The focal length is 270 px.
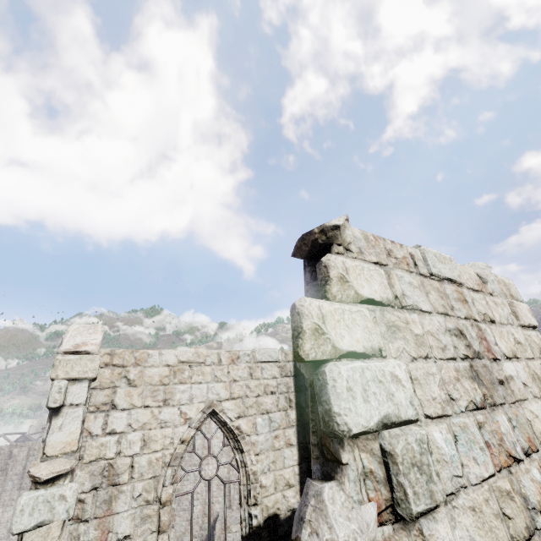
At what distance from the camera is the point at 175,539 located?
75.0 feet

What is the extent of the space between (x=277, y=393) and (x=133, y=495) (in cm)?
375

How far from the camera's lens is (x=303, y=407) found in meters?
7.52

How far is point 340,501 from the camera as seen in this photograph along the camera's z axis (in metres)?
1.34

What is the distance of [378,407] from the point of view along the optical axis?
5.23ft

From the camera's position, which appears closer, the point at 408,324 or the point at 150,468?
the point at 408,324

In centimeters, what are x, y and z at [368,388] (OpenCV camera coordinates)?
(58, 70, 162)

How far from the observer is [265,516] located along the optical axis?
19.7 ft

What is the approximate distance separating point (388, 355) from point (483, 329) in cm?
188

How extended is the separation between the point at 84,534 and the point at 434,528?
229 inches

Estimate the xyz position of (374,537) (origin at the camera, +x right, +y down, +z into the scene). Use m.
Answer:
(0.50, 1.29, 1.30)

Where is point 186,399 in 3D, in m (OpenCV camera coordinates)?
(-1.92, 2.95, 6.19)

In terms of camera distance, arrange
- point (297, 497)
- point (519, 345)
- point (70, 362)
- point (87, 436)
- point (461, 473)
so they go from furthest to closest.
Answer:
point (297, 497), point (87, 436), point (70, 362), point (519, 345), point (461, 473)

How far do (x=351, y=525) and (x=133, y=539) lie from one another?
575 centimetres

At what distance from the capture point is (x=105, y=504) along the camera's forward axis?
4785 millimetres

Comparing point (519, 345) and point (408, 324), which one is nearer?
point (408, 324)

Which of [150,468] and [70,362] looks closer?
[70,362]

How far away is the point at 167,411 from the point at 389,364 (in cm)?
563

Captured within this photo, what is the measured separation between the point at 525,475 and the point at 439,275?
181 cm

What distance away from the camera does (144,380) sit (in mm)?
5902

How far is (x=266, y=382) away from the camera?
7.41 m

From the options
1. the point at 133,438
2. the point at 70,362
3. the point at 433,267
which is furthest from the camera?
the point at 133,438

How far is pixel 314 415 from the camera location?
182 cm
